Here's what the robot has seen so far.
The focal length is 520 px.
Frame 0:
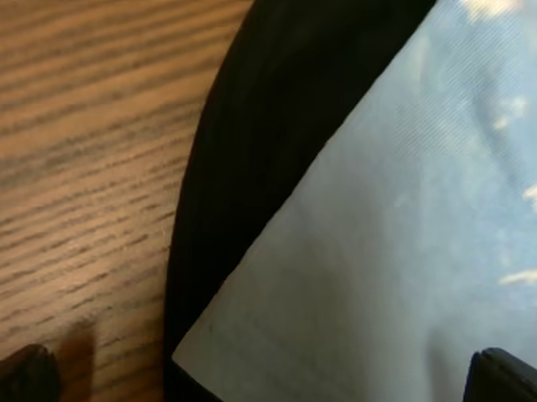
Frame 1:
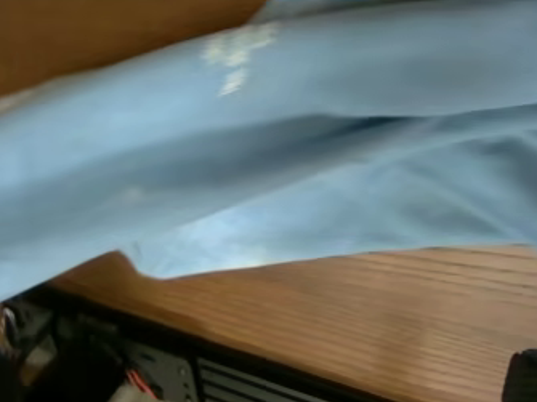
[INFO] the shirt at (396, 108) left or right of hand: right
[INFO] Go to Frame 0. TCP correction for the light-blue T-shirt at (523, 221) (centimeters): right 6.3; up 1.2
